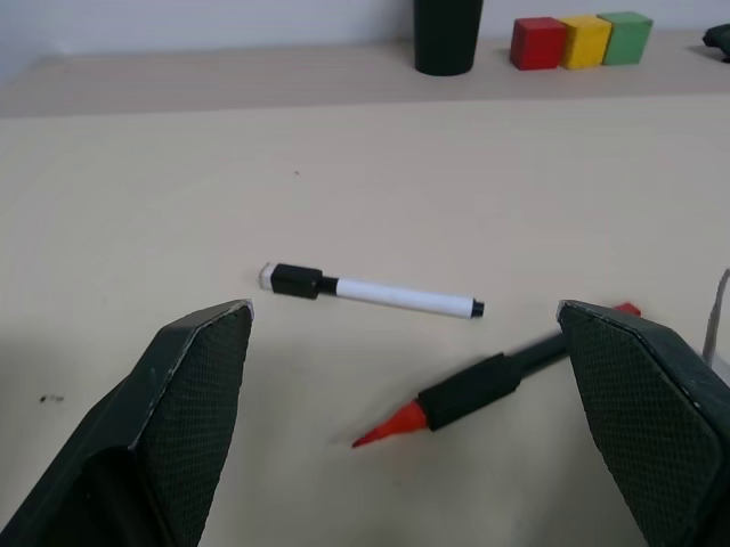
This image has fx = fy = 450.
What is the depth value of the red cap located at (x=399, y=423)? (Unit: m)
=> roughly 0.162 m
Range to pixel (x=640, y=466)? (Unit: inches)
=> roughly 2.8 in
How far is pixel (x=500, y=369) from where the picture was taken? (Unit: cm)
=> roughly 17.3 cm
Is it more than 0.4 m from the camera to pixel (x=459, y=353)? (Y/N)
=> N
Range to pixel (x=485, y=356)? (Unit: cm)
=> roughly 18.6 cm
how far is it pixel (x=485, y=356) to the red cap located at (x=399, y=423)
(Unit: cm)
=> roughly 4.9 cm
